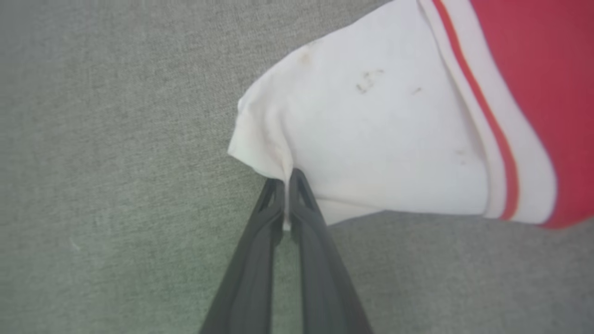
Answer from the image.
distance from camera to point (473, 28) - 10.7 cm.
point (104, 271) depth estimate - 10.3 cm.
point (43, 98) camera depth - 11.8 cm.
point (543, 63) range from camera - 10.1 cm.
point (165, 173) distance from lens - 10.7 cm.
